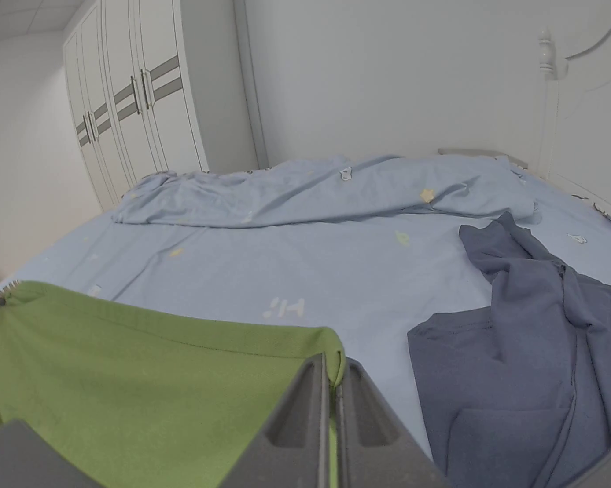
Straight-line distance, pixel (364, 65) to pixel (504, 383)?
A) 147.3 centimetres B) 878.8 centimetres C) 267.2 centimetres D) 484.6 centimetres
A) 147.3 centimetres
From where this photo was taken, how far away is pixel (504, 383)?
A) 7.0 centimetres B) 12.5 centimetres
B) 12.5 centimetres
Between pixel (309, 144) and pixel (364, 65), what's closest to the camera?
A) pixel (364, 65) B) pixel (309, 144)
A) pixel (364, 65)
Estimate how far from the lens pixel (469, 345) is.
A) 16.8 centimetres B) 11.7 centimetres
A) 16.8 centimetres
